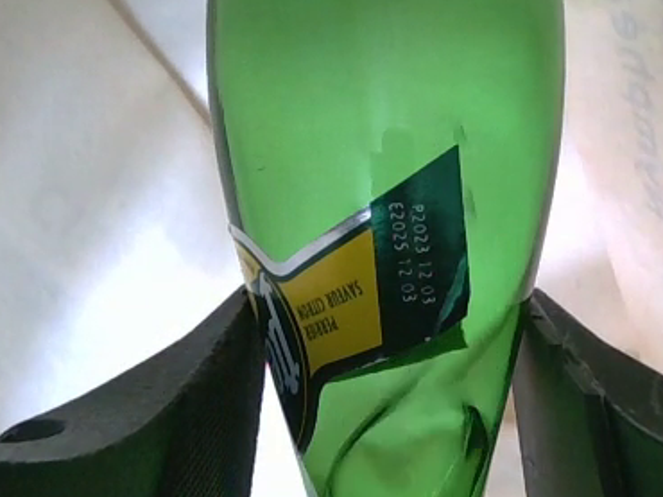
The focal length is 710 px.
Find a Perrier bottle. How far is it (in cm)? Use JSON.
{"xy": [384, 8], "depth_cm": 9.8}
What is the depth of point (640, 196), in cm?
21.0
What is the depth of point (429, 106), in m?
0.101
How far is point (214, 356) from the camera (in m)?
0.099
